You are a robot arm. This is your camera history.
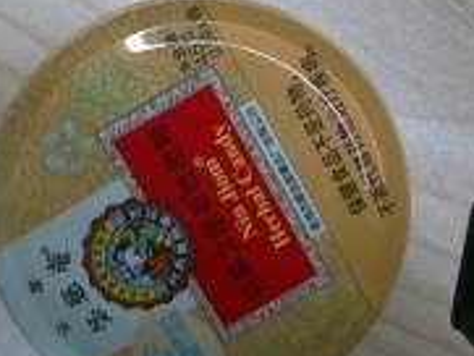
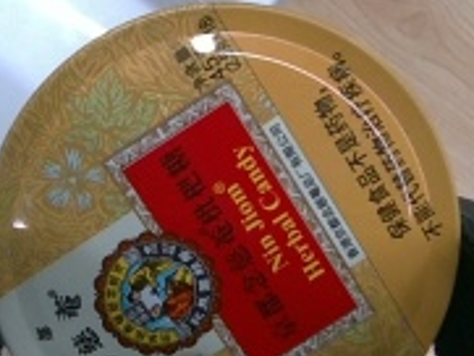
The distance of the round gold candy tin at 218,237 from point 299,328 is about 0.7 inches.
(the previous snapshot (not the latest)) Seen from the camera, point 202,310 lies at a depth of 3.6 inches.
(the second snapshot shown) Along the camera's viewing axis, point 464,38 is 10.9 inches out.
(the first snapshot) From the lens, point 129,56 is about 3.4 inches away.
